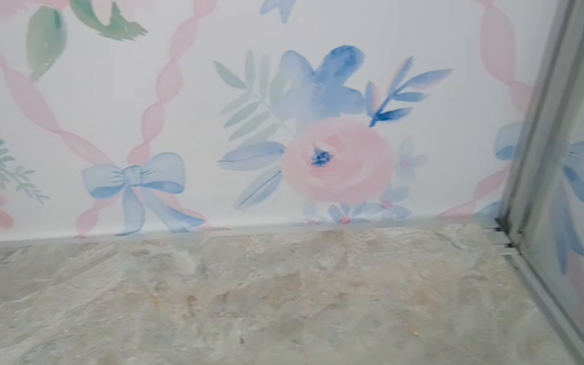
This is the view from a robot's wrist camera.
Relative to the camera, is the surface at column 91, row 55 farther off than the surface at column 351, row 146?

No

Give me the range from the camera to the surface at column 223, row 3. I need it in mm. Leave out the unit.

455

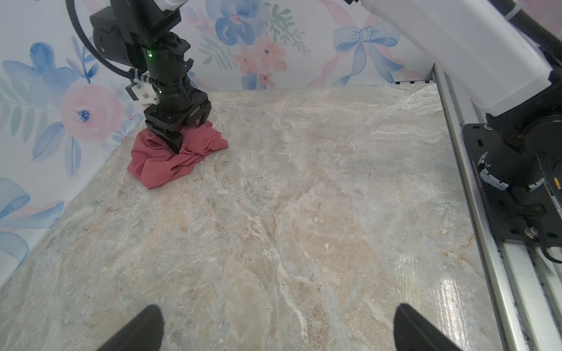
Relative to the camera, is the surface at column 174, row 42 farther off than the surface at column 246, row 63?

No

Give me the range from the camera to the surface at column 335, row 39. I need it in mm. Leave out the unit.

552

